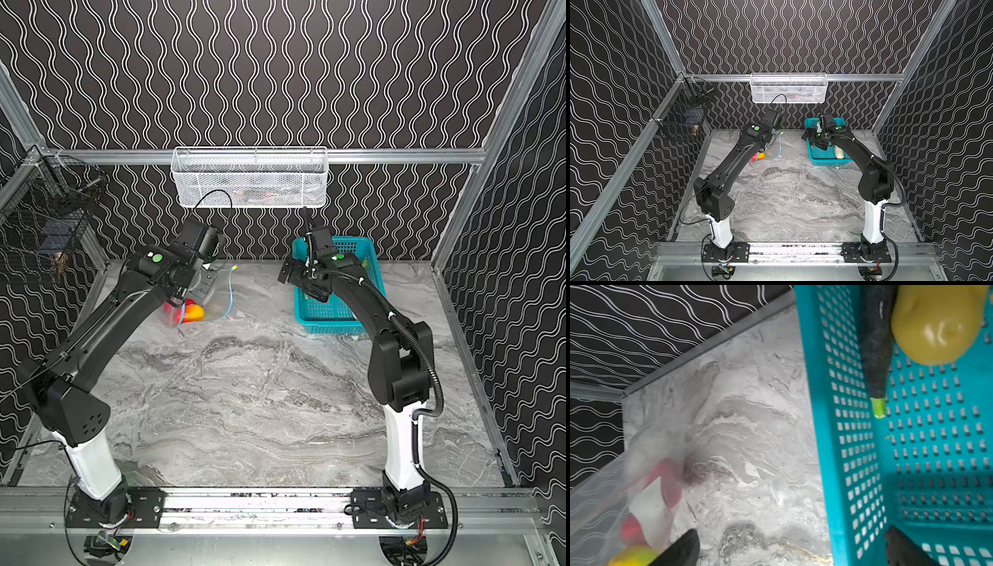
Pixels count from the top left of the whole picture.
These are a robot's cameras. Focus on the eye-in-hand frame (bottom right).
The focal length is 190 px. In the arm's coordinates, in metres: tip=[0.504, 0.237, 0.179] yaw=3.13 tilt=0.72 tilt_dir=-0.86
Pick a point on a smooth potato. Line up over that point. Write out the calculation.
Smooth potato: pixel (936, 318)
Spot straight below the gripper: (828, 506)
Error right in the picture ≈ 0.077 m
Error up in the picture ≈ 0.139 m
Picture right, in the arm's axes = (cos(yaw), sin(yaw)) = (cos(3.13), sin(3.13)) = (-1.000, 0.012)
Picture up, in the arm's axes = (-sin(yaw), cos(yaw)) = (-0.012, -1.000)
Move = error right × picture right + error up × picture up = 0.077 × (-1.000, 0.012) + 0.139 × (-0.012, -1.000) = (-0.079, -0.138) m
Target = tip + move = (0.504, 0.237) + (-0.079, -0.138) = (0.425, 0.099) m
Length of the move = √((-0.079)² + (-0.138)²) = 0.159 m
Lined up already (within 0.02 m)? 0.159 ≥ 0.02, so no
